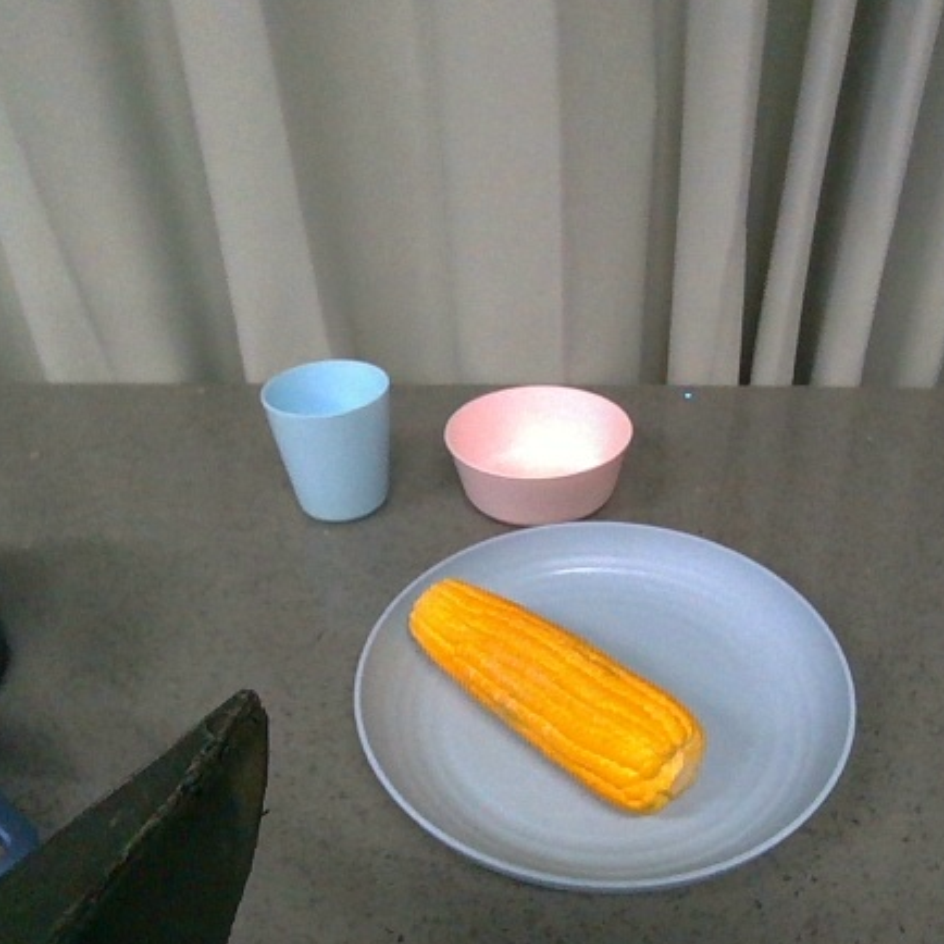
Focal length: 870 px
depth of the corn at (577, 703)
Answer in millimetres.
roughly 362 millimetres

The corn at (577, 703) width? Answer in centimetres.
roughly 5 centimetres

